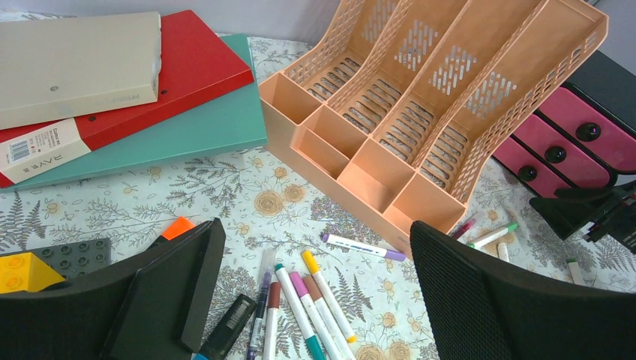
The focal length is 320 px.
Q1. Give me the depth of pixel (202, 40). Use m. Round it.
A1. About 0.47 m

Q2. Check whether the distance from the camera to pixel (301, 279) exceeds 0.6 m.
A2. No

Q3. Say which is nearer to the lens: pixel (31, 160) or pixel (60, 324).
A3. Pixel (60, 324)

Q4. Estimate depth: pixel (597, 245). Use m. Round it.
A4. About 0.59 m

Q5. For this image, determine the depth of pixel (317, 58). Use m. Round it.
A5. About 0.55 m

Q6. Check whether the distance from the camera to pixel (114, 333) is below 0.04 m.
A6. No

